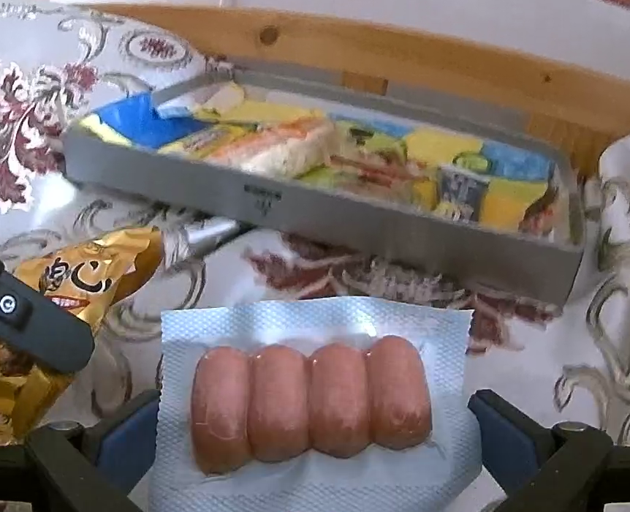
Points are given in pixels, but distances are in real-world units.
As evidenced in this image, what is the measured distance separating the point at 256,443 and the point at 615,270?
9.02 inches

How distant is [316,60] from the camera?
1.753 feet

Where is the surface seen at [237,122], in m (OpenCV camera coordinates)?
(-0.073, -0.127, 0.508)

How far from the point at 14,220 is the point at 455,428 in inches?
13.37

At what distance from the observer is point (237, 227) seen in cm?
34.2

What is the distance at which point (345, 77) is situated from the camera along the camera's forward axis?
530 mm

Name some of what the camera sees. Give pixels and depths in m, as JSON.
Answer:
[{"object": "gold packet", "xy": [72, 290], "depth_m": 0.178}]

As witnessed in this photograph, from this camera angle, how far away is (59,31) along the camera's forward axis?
45.4 cm

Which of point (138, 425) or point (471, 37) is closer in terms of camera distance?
point (138, 425)

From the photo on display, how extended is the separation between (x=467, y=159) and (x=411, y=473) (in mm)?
403

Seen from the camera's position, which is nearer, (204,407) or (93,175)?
(204,407)

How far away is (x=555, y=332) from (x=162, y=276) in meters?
0.21

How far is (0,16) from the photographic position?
0.45 meters

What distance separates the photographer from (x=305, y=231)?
31.7 cm

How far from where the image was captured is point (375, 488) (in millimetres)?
117

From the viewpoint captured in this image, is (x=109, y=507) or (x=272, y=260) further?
(x=272, y=260)

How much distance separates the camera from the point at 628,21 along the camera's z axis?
1.546 feet

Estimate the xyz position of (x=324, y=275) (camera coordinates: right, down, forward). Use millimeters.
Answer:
(5, 10, 294)
